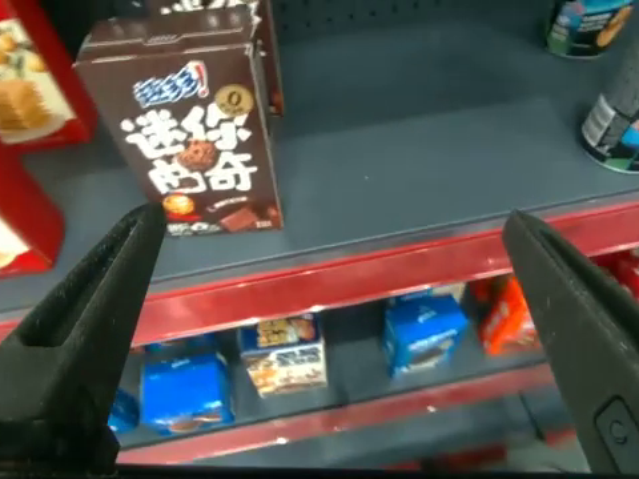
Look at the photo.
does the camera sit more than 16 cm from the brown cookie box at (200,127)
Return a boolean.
true
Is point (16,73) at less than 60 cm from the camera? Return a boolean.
true
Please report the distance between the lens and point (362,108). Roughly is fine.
roughly 40 cm
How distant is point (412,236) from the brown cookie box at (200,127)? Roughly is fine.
roughly 16 cm
